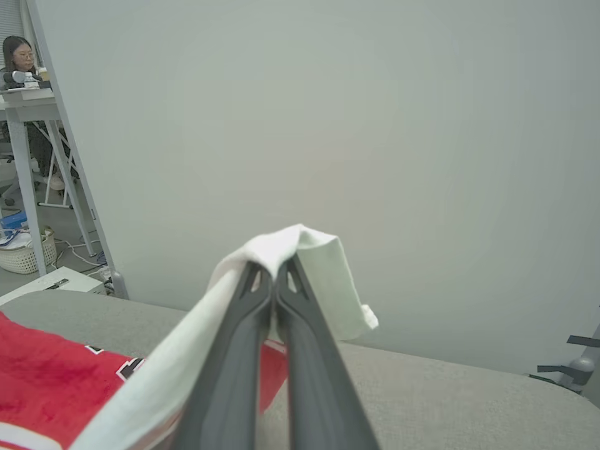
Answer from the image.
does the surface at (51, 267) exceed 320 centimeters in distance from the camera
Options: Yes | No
No
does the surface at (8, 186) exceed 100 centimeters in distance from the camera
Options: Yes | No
Yes
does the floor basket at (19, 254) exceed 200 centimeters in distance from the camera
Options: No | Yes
No
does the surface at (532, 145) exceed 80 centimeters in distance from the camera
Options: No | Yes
No
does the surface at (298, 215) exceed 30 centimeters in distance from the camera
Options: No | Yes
Yes
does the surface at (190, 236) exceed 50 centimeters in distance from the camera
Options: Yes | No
Yes
